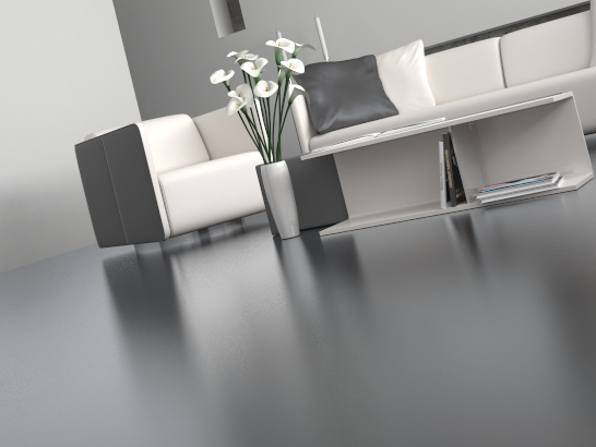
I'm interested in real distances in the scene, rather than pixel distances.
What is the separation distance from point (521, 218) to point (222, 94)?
628 centimetres

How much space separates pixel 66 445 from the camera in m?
1.51

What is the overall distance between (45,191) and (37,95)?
2.30 ft

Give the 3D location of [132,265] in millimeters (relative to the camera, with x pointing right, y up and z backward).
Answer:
(-761, -193, -4411)

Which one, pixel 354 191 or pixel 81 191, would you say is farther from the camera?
pixel 81 191

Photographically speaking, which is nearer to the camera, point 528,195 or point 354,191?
point 528,195

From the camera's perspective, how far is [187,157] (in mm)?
5493

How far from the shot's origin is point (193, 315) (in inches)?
98.8

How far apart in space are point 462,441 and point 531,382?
20 centimetres

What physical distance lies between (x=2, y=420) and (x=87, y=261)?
3.64 m

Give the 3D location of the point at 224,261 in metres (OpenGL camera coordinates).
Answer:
(-0.28, -0.14, -3.66)

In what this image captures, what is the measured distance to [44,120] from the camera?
6.73 m

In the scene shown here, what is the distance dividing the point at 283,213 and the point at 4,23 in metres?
3.58

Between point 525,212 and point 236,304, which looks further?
point 525,212

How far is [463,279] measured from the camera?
2.13 meters

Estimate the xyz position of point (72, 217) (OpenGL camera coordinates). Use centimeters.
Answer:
(-162, 4, -684)

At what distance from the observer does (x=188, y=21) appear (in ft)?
29.3

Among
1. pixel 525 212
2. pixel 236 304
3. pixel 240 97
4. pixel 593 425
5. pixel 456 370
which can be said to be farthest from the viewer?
pixel 240 97

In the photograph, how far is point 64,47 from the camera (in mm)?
7025

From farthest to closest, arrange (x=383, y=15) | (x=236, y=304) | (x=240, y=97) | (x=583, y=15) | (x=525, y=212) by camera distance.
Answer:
(x=383, y=15) → (x=583, y=15) → (x=240, y=97) → (x=525, y=212) → (x=236, y=304)

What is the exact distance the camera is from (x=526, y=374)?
134 cm

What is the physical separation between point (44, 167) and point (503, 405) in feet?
19.1

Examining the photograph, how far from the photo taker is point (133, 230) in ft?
16.5
